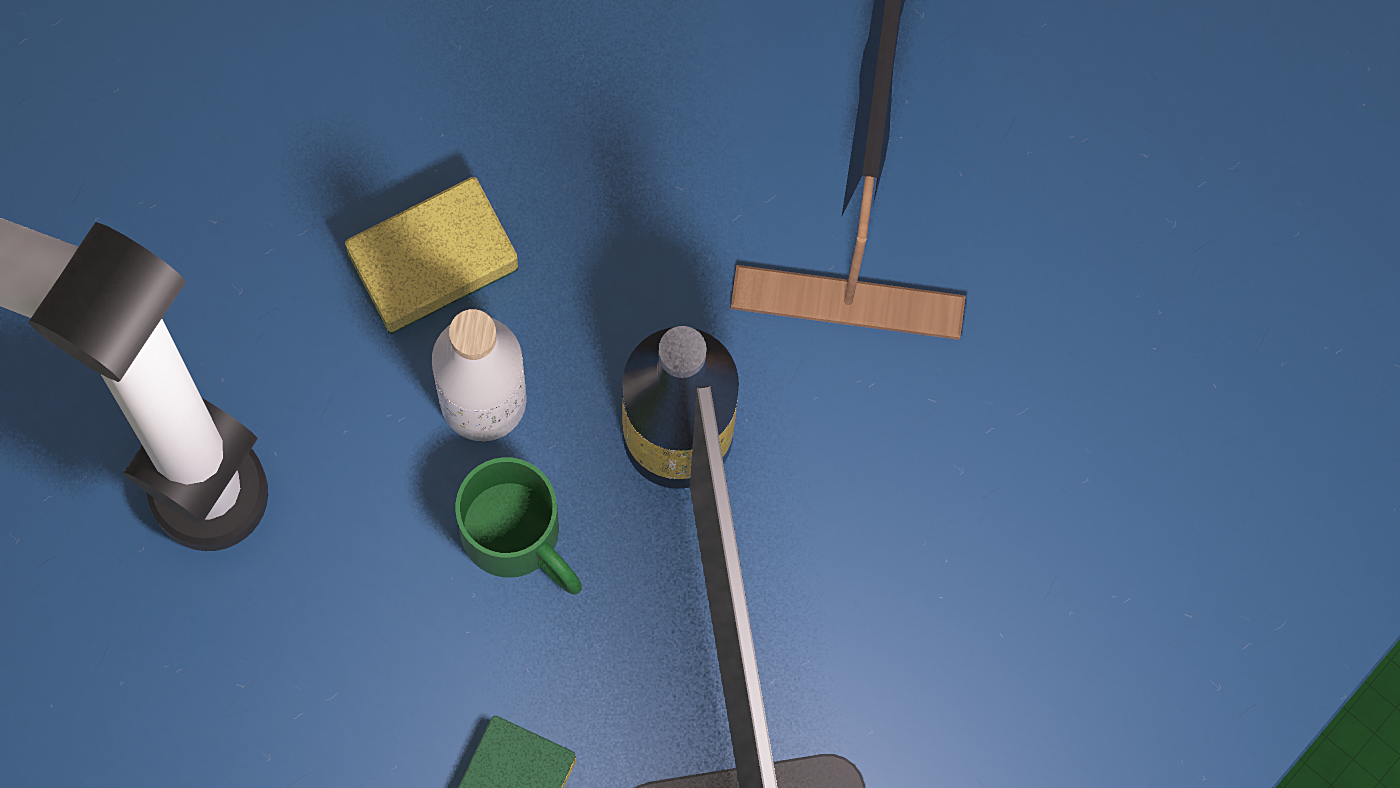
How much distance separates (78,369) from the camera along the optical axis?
11.084 ft

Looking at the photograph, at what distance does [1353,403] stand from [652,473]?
0.49 m

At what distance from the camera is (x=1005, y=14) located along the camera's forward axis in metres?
3.44

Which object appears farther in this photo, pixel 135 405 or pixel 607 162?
pixel 607 162

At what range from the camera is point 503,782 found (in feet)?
10.81

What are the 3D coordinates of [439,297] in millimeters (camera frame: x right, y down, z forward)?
(-178, -66, 3351)

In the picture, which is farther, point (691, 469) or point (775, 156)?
point (775, 156)

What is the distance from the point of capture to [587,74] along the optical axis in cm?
342.3

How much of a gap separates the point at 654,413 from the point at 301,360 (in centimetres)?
32.7

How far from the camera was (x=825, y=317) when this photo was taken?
133.12 inches

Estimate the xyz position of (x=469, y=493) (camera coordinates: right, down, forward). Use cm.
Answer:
(-15.6, 6.7, 331.8)

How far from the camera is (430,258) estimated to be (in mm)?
3355

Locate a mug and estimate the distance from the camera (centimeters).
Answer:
(512, 522), 335.9 centimeters

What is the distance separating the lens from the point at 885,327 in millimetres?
3382

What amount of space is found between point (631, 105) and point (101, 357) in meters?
0.78

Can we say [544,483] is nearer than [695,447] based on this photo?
No

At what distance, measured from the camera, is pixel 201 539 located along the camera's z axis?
130.82 inches

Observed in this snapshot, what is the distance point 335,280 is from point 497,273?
4.55 inches
